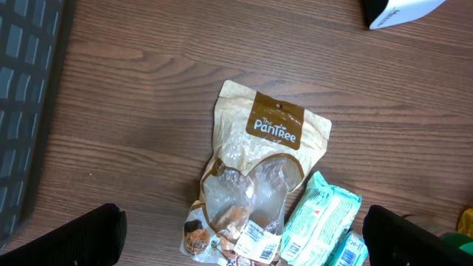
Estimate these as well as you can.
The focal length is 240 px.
In the wrist camera's frame, what's the left/right, up/down and forward/back translation from the tan Pantree snack bag located at (271, 135) to the teal packet located at (327, 207)?
right by 73 mm; down by 91 mm; forward by 15 mm

Which direction, right or left, would a robot push the tan Pantree snack bag located at (271, 135) to get it to the white barcode scanner located at (388, 12)?
right

The white barcode scanner located at (388, 12) stays where it is. Does the teal packet located at (327, 207) need to move up or down in the image to get there?
up

